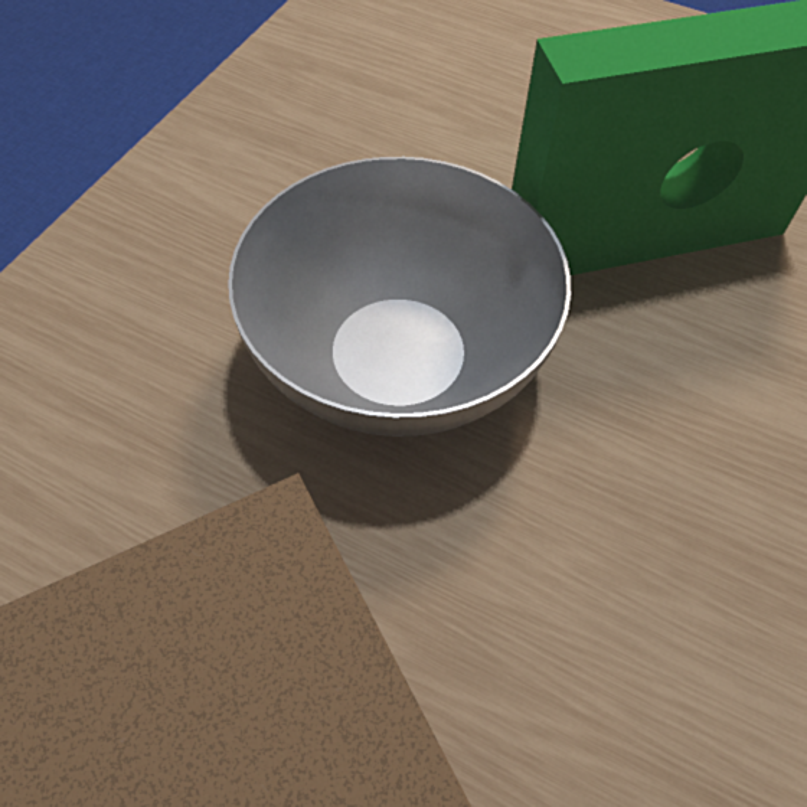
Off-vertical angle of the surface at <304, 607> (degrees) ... 90
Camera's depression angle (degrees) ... 57
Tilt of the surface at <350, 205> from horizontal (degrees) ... 66
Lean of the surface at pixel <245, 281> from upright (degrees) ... 16
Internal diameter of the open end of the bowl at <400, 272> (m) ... 0.13
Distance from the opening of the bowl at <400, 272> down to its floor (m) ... 0.05
